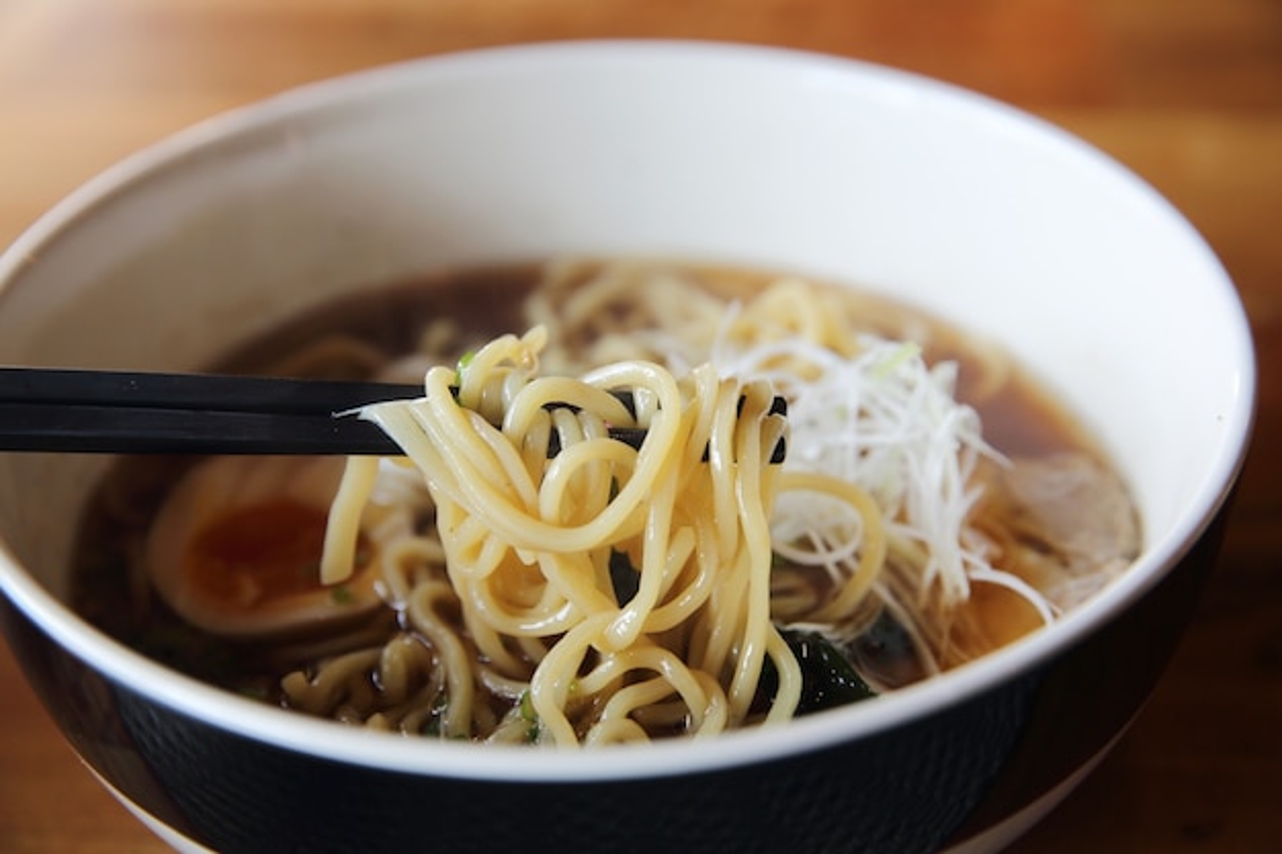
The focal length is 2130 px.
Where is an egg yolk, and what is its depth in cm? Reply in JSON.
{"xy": [259, 553], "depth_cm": 37.2}
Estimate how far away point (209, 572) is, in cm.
36.7
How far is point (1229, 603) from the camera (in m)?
0.36
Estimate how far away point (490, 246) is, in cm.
44.1
